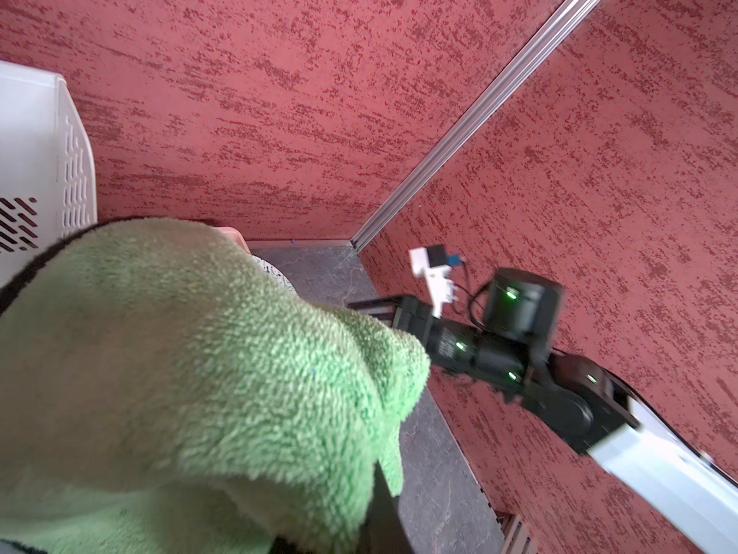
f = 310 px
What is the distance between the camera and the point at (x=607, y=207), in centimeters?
59.9 centimeters
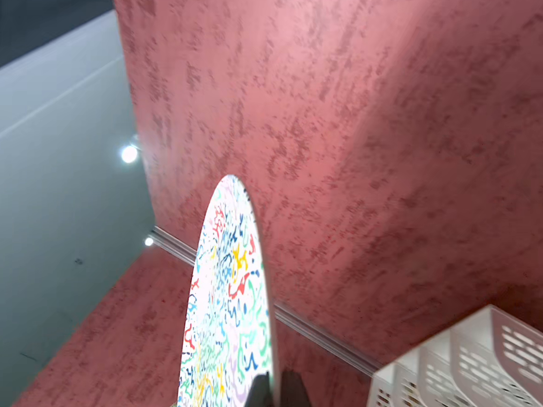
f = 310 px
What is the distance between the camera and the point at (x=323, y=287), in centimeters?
73.0 centimeters
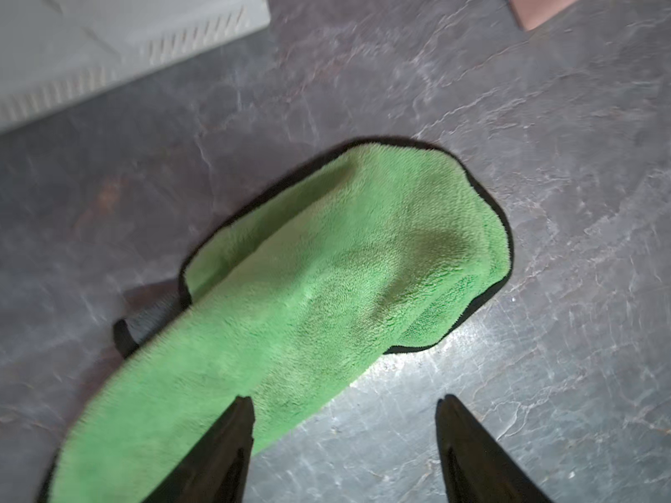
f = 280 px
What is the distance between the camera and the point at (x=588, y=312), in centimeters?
20.6 centimeters
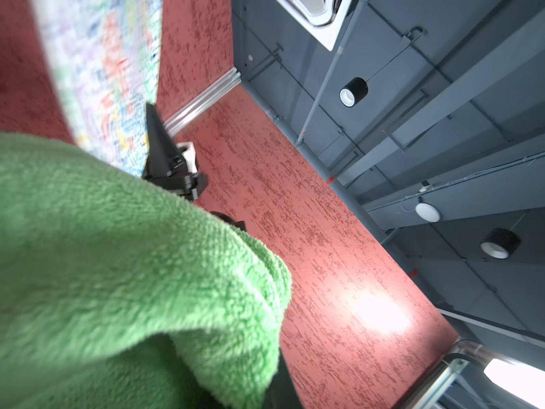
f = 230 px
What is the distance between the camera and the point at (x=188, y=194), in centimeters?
25.1 centimeters
